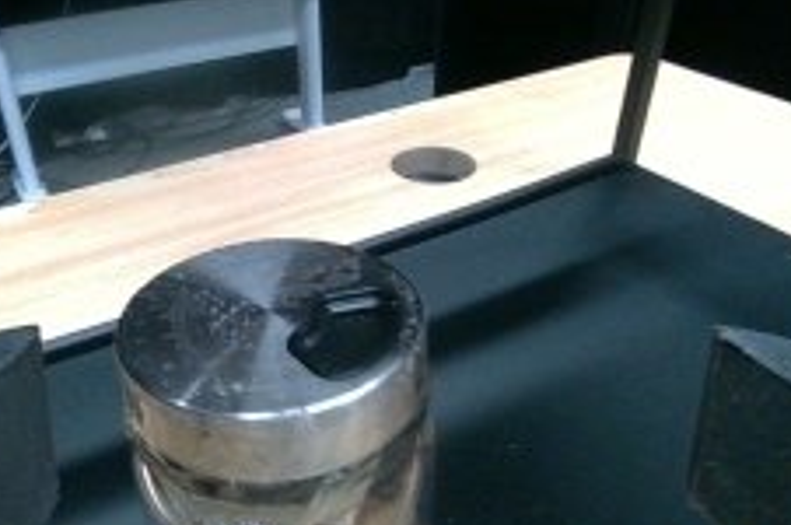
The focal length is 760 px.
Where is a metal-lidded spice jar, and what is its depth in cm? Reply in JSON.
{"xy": [281, 481], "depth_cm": 11.3}
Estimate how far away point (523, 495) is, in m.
0.217
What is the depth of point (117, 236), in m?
0.365
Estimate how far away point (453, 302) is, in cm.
29.4
